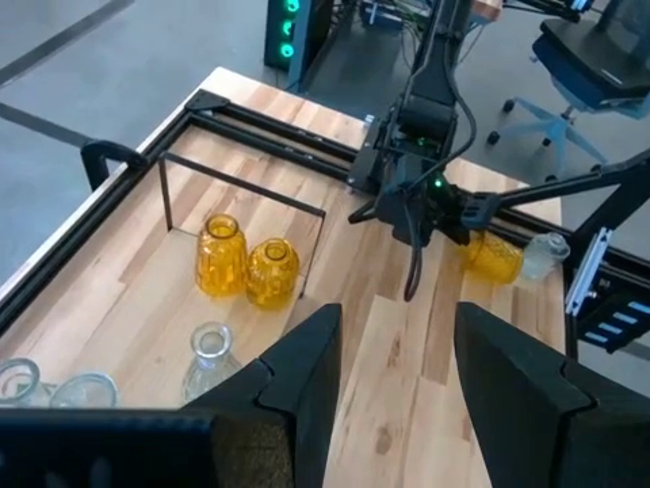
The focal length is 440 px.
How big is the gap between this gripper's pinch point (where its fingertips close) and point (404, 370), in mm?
521

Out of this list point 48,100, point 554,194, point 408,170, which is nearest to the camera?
point 408,170

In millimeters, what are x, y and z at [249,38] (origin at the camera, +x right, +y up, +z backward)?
(-428, 1186, -2581)

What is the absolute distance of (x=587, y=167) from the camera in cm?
236.1

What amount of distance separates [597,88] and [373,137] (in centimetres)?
155.8

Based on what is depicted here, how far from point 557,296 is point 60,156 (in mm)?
1875

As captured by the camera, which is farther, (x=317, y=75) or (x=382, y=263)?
(x=317, y=75)

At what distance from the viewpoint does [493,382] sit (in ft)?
0.260

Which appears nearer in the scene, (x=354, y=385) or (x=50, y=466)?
(x=50, y=466)

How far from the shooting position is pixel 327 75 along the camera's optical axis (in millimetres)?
2187

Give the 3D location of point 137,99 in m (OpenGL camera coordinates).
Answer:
(-0.863, 0.669, -2.114)

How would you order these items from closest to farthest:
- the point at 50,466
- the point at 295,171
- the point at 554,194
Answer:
the point at 50,466
the point at 554,194
the point at 295,171

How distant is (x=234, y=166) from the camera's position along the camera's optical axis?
2.533ft

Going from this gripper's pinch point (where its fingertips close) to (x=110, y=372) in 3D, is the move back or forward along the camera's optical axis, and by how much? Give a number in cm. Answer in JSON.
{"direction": "forward", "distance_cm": 39.2}

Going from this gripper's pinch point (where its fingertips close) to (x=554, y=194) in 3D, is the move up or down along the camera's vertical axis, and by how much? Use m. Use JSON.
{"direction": "up", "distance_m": 0.100}

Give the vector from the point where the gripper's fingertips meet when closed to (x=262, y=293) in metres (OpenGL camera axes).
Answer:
(-0.095, -0.040, -0.436)

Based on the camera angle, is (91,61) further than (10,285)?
Yes

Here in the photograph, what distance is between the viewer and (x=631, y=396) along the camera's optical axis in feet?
0.192

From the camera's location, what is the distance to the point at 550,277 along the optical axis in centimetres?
74.2

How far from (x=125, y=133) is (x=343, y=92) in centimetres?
99.5

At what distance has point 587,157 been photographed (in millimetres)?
2419

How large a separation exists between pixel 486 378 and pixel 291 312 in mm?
552

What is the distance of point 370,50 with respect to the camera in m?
2.407

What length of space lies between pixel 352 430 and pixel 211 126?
22.31 inches

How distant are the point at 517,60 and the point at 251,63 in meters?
1.869

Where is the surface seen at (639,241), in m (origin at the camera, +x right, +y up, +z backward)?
(1.657, 0.011, -2.152)

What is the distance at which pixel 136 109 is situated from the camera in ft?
6.801
